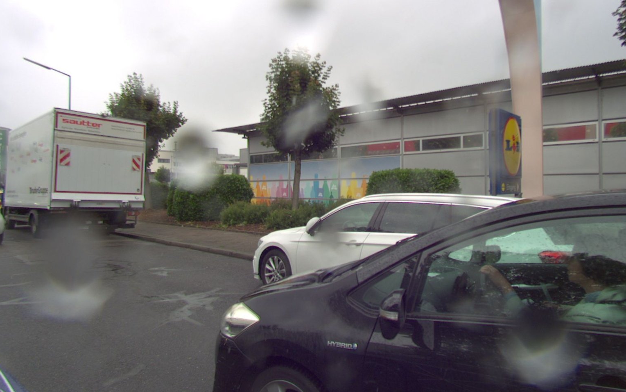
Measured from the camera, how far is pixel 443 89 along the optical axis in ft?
49.3

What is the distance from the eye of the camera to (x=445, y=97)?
52.9 ft

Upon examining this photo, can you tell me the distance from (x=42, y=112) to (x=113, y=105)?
1101 centimetres

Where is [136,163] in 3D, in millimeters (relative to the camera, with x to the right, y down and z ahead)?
(-5611, -1012, 13246)

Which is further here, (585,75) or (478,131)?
(478,131)

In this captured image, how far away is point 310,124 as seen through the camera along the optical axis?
46.7ft

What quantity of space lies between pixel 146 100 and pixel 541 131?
1972 centimetres

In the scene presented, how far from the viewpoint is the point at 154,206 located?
25457 millimetres

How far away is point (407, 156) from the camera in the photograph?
702 inches

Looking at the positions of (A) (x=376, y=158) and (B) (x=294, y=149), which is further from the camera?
(A) (x=376, y=158)

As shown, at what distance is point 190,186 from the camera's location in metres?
17.2

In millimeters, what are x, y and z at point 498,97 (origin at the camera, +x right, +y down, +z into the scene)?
(7004, -3609, 15019)

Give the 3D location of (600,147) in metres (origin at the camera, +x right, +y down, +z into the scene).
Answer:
(9.35, -1.53, 12.82)

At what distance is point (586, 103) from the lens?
1303 centimetres

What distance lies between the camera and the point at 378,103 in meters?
17.3

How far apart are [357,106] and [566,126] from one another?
821 centimetres

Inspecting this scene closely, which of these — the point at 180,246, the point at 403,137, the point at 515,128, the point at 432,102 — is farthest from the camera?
the point at 403,137

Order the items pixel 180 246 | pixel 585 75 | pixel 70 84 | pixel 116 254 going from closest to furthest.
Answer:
pixel 116 254, pixel 180 246, pixel 585 75, pixel 70 84

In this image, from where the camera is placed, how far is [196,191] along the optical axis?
17104mm

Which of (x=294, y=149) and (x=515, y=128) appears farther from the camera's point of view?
(x=294, y=149)

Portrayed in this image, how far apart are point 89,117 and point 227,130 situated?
13.1m

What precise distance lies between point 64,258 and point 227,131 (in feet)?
56.6

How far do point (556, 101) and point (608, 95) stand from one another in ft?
4.91
